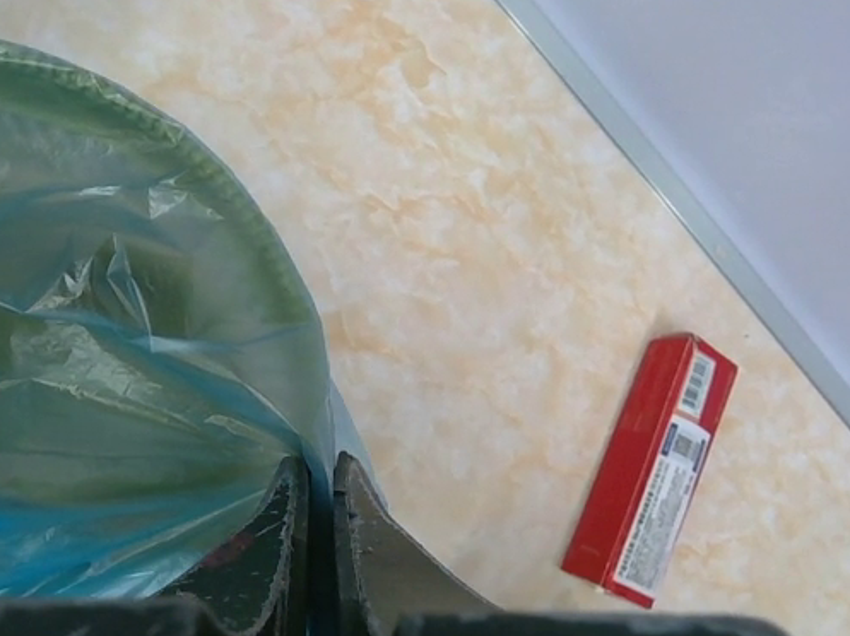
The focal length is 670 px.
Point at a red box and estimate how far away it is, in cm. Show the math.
Position in the image: (661, 440)
Opposite edges: (605, 588), (701, 341)
Apparent size = √((701 − 605)² + (588 − 341)²) = 265 px
Actual size ≈ 18.4 cm
Distance = focal length × actual size ÷ apparent size = 670 × 18.4 ÷ 265 = 46.5 cm
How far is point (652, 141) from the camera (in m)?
0.513
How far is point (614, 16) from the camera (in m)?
0.468
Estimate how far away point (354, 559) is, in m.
0.088
